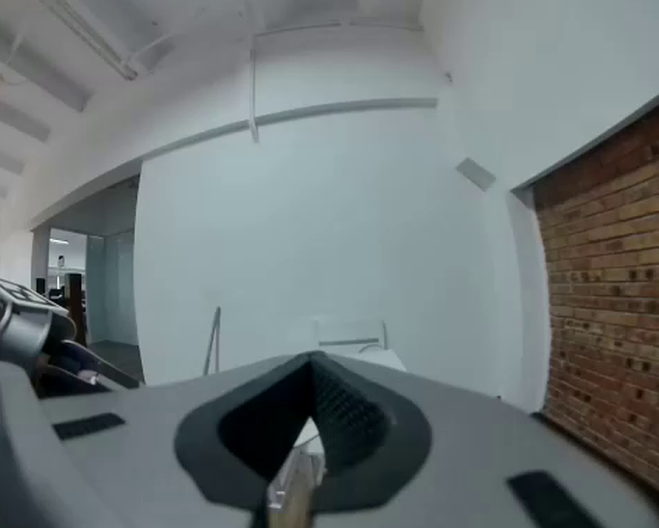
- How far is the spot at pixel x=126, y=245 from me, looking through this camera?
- 229.3 cm
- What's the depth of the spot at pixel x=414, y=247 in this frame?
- 108.4 cm
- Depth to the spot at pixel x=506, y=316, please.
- 98.6 cm
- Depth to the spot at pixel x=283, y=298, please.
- 110.1 cm
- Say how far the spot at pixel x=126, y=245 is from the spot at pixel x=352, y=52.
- 357.7 cm
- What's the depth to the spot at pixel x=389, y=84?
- 109.4 cm
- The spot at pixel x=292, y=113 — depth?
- 112.9 cm
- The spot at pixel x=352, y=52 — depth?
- 111.9 cm
